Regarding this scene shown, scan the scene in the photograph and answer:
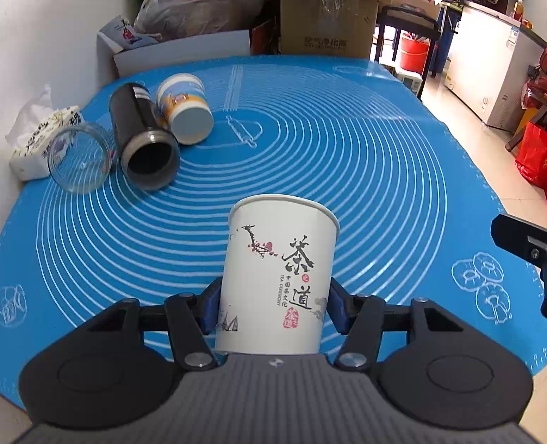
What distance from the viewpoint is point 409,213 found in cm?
22.3

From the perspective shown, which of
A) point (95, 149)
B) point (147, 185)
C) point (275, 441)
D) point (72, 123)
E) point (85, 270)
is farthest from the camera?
point (72, 123)

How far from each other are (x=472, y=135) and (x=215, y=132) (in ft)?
5.108

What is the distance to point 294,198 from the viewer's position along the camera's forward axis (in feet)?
0.404

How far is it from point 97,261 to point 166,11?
0.604 meters

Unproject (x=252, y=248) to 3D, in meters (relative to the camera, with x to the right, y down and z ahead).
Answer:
(-0.009, 0.011, 0.115)

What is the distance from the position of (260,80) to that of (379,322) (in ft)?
1.435

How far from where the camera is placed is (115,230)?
21.7 cm

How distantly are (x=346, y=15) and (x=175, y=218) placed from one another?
59.8cm

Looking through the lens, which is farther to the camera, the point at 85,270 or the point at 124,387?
the point at 85,270

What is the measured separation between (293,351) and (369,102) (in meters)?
0.382

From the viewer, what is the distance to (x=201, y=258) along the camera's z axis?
20.0 centimetres

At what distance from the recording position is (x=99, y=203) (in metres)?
0.239

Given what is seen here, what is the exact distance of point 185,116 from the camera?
0.837 feet

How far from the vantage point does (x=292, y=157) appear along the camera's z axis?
10.77 inches

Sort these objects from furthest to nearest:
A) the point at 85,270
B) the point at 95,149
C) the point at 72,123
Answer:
1. the point at 72,123
2. the point at 95,149
3. the point at 85,270

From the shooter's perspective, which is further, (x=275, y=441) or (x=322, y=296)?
(x=322, y=296)

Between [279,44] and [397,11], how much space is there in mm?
337

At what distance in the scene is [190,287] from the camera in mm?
184

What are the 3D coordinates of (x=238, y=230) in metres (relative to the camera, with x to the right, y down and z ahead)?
(-0.016, 0.004, 0.123)

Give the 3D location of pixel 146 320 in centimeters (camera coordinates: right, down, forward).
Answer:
(-4.8, 3.7, 8.6)

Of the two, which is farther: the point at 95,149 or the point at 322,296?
the point at 95,149

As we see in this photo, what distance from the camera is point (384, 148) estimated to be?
0.934 ft
